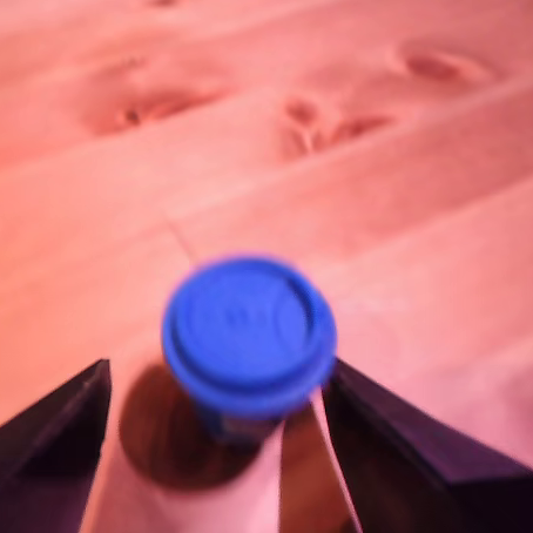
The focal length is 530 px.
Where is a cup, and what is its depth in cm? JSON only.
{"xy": [250, 338], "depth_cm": 10.6}
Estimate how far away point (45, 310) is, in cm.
16.1
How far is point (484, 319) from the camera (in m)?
0.156
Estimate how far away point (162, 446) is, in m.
0.135
